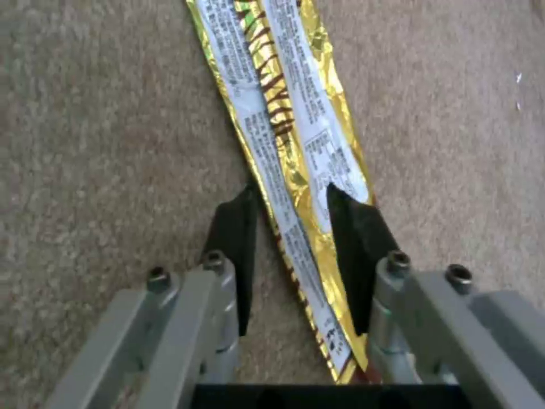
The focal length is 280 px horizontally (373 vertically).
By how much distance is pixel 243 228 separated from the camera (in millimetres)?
97

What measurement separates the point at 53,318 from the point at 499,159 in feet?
1.214

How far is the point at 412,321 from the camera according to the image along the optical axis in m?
0.073

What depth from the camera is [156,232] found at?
0.108m

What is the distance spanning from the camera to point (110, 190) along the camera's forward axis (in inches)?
3.98

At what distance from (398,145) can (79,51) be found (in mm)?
185

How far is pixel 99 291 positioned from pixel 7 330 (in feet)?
0.080

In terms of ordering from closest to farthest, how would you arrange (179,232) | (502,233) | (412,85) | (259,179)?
(179,232), (259,179), (412,85), (502,233)

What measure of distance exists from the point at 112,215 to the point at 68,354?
0.037m

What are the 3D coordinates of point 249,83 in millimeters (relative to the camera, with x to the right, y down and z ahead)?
(-12, -46, 137)

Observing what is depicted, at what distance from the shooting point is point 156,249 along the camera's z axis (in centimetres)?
10.8

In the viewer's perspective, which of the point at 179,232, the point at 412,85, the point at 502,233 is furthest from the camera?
the point at 502,233

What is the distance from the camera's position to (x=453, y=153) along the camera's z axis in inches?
9.23

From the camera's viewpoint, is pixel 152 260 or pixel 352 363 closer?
pixel 152 260

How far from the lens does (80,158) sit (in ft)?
0.320

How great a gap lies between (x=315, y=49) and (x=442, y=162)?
137 millimetres

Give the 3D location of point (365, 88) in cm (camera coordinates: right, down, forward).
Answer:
(6.0, -5.7, 18.0)

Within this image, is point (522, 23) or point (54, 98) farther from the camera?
point (522, 23)

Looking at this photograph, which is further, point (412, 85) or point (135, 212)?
point (412, 85)

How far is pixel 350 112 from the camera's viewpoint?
17.0 centimetres

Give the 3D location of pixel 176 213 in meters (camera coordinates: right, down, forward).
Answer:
(-0.039, 0.002, 0.112)

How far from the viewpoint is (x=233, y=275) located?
0.272 ft

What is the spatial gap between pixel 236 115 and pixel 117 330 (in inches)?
3.49
